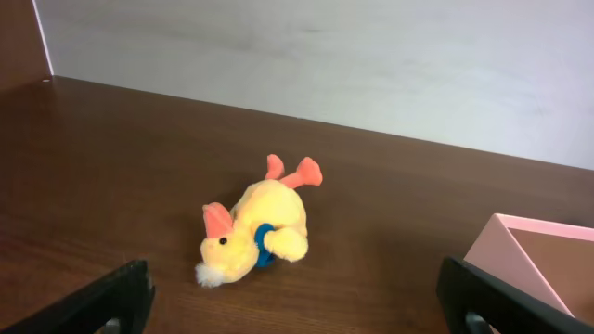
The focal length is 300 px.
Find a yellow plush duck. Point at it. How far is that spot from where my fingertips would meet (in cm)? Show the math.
Where the fingertips would meet: pixel (295, 274), depth ≈ 9.5 cm
Yellow plush duck: pixel (258, 232), depth ≈ 26.8 cm
Forward = object depth - fingertip depth = 26.8 - 9.5 = 17.3 cm
Right of the fingertips ≈ -3.5 cm
Down from the fingertips ≈ 2.4 cm
Total distance = sqrt(forward^2 + right^2 + down^2) = sqrt(17.3^2 + (-3.5)^2 + 2.4^2) = 17.8 cm
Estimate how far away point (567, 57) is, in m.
0.520
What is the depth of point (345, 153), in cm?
51.9
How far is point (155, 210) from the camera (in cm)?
33.6
